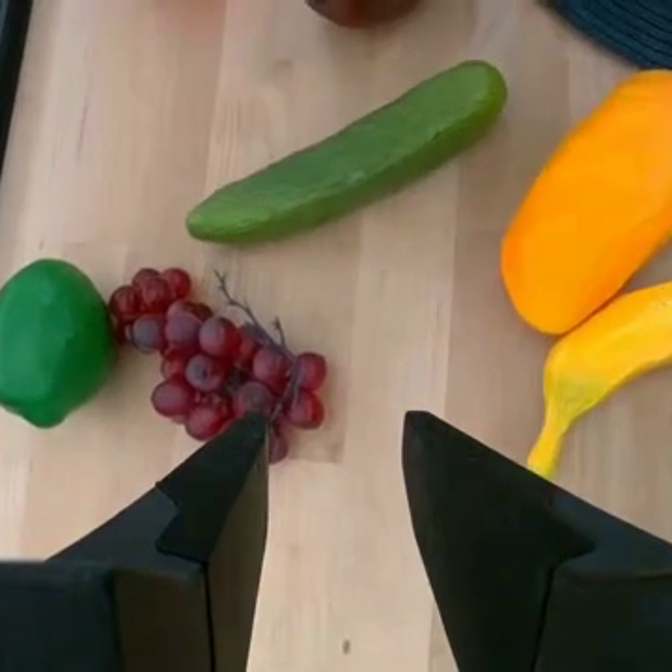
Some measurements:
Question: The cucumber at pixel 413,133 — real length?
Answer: 154 millimetres

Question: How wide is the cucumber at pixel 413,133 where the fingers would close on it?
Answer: 35 millimetres

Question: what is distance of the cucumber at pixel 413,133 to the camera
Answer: 274 millimetres

